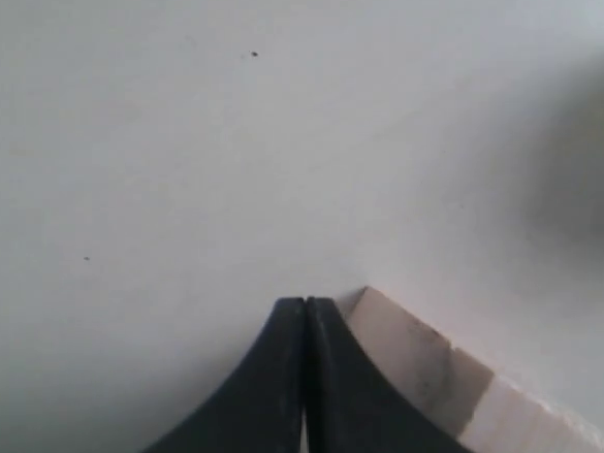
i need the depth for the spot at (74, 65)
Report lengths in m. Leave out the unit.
0.155
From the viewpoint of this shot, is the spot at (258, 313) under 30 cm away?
Yes
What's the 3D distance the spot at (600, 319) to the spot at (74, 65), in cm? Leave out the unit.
20.1
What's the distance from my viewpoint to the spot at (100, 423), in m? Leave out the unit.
0.164
